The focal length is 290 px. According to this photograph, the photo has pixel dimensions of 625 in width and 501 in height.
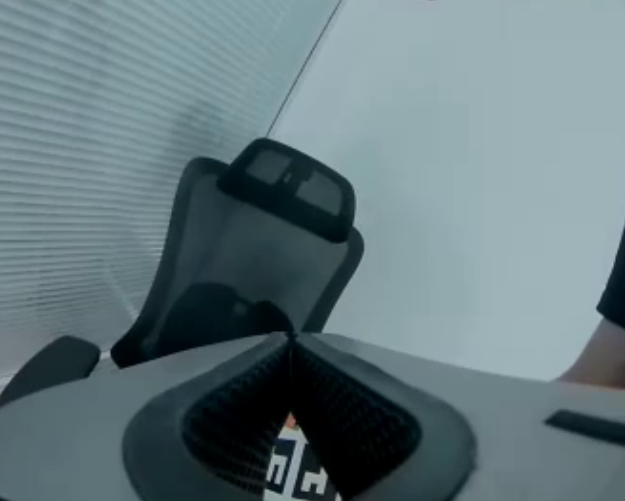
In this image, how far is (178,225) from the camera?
63.0 centimetres

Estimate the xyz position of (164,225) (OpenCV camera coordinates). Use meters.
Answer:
(-0.419, -0.060, 0.756)

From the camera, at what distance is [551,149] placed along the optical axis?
2.308 feet

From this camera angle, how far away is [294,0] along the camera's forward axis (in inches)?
22.58

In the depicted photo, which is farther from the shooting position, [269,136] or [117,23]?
[269,136]

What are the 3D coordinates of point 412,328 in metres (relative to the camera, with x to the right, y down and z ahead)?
(0.320, 0.257, 0.920)

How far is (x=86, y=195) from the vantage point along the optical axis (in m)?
0.51

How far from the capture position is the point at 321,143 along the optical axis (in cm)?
85.1

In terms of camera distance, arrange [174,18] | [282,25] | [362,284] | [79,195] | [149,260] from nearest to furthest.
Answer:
[174,18], [79,195], [282,25], [149,260], [362,284]

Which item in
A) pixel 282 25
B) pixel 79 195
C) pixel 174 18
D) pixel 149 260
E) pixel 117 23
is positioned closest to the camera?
pixel 117 23

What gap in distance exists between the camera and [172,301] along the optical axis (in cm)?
62.8

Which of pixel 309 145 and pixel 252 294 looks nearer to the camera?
pixel 252 294

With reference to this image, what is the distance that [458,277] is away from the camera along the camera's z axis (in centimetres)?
85.2

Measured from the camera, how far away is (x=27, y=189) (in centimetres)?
39.3

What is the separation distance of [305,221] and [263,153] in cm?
20.5

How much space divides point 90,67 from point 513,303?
1.20 metres

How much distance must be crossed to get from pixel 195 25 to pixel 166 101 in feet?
0.58

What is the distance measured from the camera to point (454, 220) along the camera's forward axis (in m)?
0.83

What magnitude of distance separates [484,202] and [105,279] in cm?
111.3

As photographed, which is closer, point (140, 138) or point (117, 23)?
point (117, 23)

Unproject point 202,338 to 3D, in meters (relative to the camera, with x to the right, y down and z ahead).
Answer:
(-0.256, 0.216, 0.662)

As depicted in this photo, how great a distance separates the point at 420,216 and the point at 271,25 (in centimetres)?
68.7

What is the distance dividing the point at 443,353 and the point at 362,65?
0.95 m
